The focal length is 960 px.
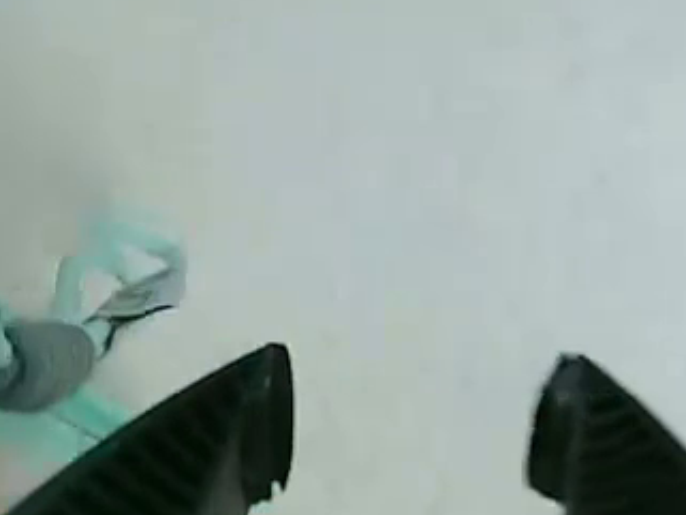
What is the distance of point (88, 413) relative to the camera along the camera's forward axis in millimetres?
337

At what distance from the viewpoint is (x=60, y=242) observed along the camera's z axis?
35.0 cm

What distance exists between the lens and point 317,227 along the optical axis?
34.6 centimetres

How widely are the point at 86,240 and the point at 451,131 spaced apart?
13.9 centimetres

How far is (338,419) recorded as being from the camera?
0.332m

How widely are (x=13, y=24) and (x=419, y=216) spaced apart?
6.83 inches

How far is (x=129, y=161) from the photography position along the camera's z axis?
355 millimetres

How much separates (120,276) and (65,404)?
0.158ft

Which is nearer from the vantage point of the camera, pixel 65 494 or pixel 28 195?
pixel 65 494

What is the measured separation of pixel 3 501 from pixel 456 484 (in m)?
0.155

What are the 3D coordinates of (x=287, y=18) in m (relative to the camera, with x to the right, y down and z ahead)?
(-0.021, -0.091, 0.363)

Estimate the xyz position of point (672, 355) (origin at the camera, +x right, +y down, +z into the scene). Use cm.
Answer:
(11.2, 3.3, 33.1)

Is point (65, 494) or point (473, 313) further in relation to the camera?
point (473, 313)

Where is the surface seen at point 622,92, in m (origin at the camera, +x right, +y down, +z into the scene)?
(0.102, -0.060, 0.350)

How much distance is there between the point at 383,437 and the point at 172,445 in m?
0.223

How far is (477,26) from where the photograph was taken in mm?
358

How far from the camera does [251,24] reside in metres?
0.363

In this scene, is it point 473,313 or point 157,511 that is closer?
point 157,511

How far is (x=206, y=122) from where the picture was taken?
35.6 centimetres

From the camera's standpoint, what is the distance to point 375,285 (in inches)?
13.41

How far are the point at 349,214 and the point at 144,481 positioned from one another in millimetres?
244
